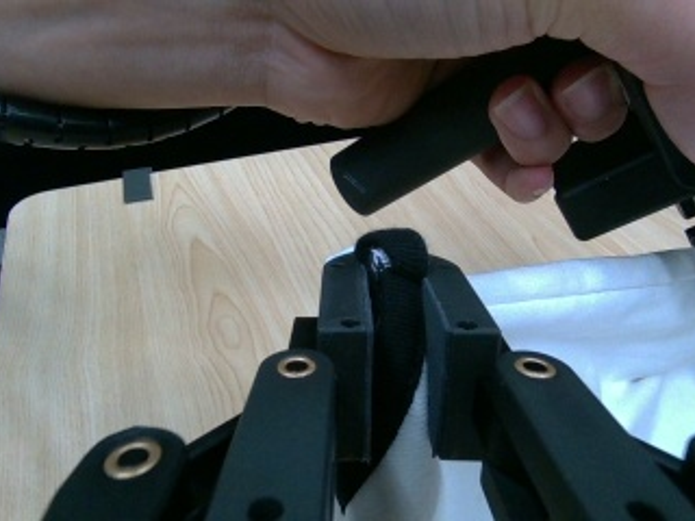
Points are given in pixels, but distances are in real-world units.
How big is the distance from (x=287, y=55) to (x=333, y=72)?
0.012m

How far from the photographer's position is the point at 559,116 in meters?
0.129

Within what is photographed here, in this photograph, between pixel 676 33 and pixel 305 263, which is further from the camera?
pixel 305 263

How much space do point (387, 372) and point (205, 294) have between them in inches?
8.94

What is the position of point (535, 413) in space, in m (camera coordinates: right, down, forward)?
(0.024, 0.020, 0.061)

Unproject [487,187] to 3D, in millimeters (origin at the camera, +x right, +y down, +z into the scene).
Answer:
(118, -61, 398)

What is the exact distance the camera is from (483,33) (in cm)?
10.1

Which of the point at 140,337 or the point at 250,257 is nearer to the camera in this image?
the point at 140,337

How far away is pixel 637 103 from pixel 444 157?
0.171 ft

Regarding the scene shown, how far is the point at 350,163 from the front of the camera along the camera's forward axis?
154 millimetres

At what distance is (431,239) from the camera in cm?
34.4

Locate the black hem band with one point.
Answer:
[394,261]

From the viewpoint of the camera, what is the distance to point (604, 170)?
129 mm

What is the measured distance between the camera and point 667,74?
9.1 centimetres

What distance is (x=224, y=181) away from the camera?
387 millimetres

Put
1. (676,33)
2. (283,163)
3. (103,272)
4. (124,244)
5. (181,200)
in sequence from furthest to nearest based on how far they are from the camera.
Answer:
(283,163) > (181,200) > (124,244) > (103,272) > (676,33)

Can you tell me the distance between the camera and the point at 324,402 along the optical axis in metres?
0.062

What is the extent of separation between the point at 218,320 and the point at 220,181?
0.493 ft
